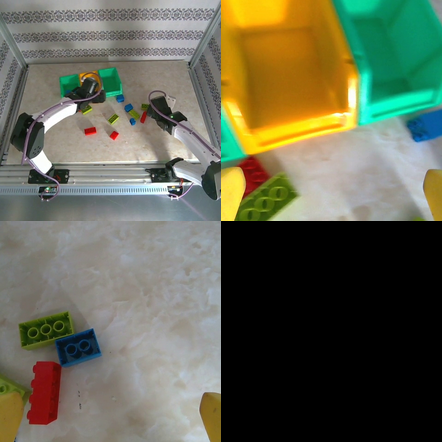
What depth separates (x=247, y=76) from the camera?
0.747 ft

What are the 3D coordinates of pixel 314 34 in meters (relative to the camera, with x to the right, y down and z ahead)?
(-0.024, -0.106, 0.253)

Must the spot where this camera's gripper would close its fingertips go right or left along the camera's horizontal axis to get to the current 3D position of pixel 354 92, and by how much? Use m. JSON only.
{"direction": "right", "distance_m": 0.022}

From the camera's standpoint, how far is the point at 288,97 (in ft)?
0.760

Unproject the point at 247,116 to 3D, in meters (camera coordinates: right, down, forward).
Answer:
(-0.085, 0.006, 0.183)

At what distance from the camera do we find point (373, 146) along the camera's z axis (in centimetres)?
23.4

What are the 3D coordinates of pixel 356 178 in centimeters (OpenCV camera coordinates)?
(3.1, 8.3, 21.9)

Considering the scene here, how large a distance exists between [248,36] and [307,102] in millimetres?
124

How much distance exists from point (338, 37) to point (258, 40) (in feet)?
0.423

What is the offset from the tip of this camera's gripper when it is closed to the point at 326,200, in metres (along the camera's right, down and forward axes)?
(-0.007, 0.068, 0.113)

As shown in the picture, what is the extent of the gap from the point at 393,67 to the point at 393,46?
3.6 cm

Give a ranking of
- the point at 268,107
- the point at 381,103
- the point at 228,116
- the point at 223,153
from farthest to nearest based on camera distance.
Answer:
the point at 268,107 > the point at 381,103 > the point at 223,153 > the point at 228,116

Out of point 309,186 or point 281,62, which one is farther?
point 281,62

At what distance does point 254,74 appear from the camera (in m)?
0.234

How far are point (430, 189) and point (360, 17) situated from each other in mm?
276

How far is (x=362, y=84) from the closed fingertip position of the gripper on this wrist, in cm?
10.6

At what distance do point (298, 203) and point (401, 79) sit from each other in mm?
217

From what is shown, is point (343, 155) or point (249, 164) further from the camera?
point (343, 155)

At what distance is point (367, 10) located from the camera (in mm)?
284

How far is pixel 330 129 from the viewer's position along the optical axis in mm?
197

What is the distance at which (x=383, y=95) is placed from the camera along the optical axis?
255 mm

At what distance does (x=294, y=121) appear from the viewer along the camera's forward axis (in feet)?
0.595

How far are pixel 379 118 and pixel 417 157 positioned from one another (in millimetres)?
86

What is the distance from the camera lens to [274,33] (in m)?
0.257

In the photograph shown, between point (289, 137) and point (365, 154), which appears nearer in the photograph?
point (289, 137)

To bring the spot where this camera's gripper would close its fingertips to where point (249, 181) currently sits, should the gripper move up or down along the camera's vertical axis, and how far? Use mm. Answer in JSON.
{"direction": "down", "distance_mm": 38}

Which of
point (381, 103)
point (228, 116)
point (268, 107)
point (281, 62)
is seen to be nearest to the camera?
point (228, 116)
